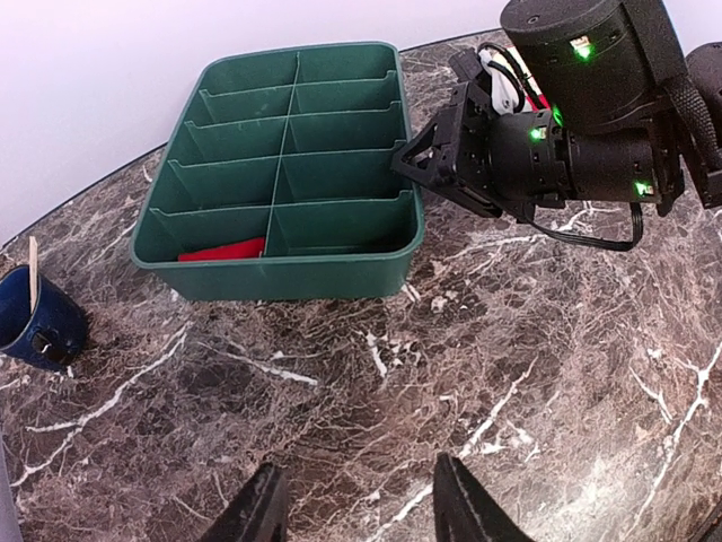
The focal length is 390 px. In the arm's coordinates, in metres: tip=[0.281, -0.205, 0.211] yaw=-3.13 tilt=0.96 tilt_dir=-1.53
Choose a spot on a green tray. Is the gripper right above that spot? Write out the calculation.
Green tray: at (282, 277)
Going straight down, the gripper lands at: (371, 480)
Offset right in the image ~ -0.061 m
Offset up in the image ~ 0.145 m
Image right, in the arm's axes = (cos(yaw), sin(yaw)) = (cos(-3.13), sin(-3.13)) = (-1.000, -0.012)
Image up, in the arm's axes = (-sin(yaw), cos(yaw)) = (0.012, -1.000)
Move = offset right * image right + offset up * image up = -0.061 * (-1.000, -0.012) + 0.145 * (0.012, -1.000) = (0.063, -0.144) m
Target = tip + move = (0.281, -0.205) + (0.063, -0.144) = (0.344, -0.349) m
Length of the move = sqrt(0.063**2 + (-0.144)**2) = 0.157 m
Lined up (within 0.02 m)? 0.157 >= 0.02, so no
